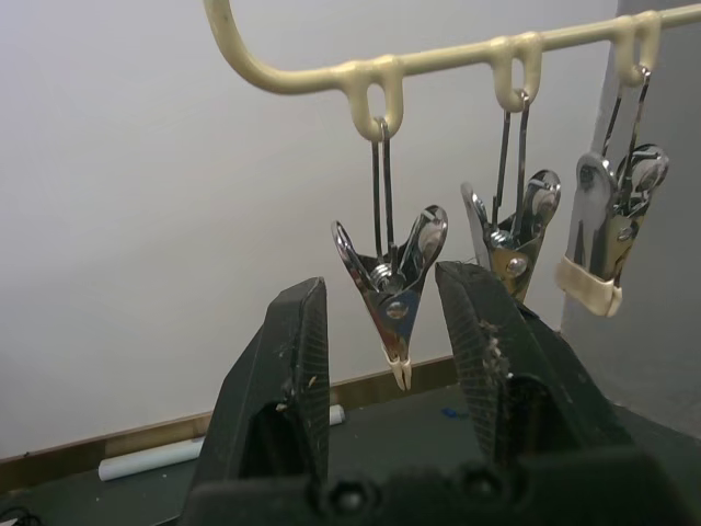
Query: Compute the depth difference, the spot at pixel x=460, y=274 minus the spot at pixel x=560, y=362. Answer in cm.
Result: about 2.8 cm
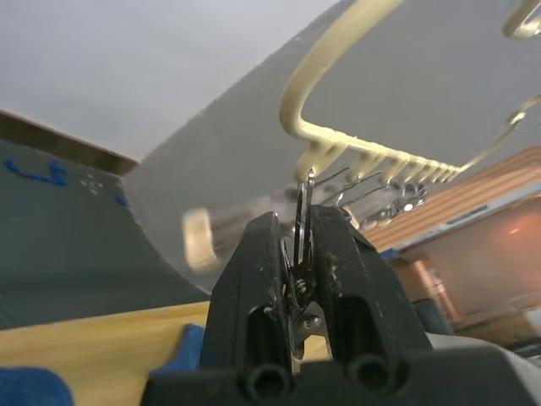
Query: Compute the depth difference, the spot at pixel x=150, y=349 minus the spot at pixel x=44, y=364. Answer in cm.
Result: about 6.9 cm
